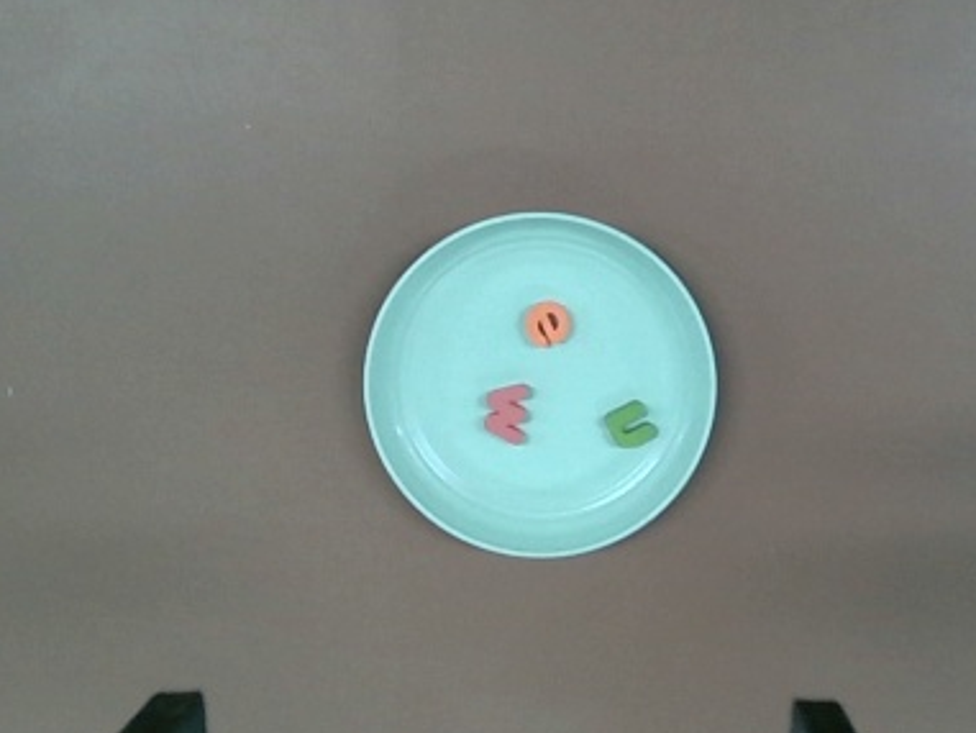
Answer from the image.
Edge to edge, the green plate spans 0.201 m.
